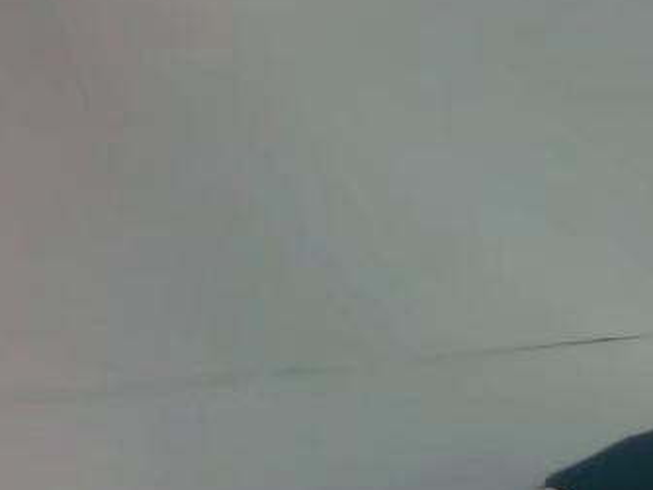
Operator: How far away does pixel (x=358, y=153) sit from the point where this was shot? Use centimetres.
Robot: 48.0 cm.
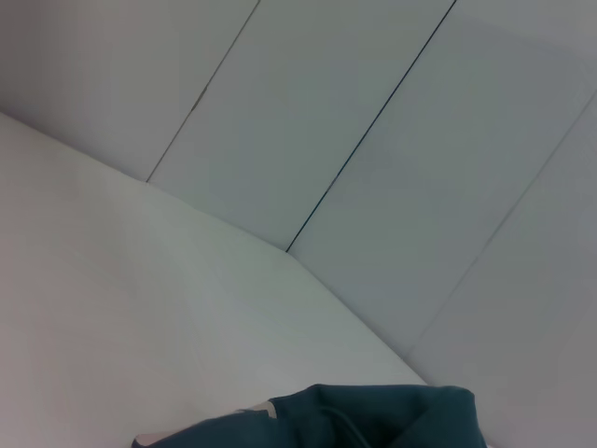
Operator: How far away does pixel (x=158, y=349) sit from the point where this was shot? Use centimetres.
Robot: 45.1 cm.
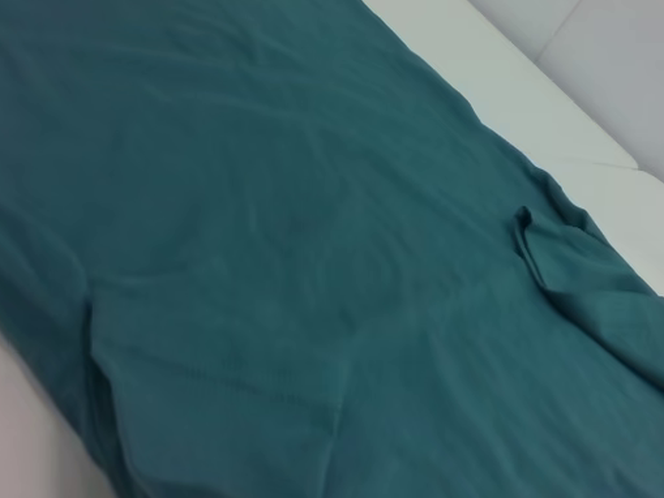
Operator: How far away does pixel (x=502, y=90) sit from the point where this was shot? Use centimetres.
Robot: 81.8 cm.
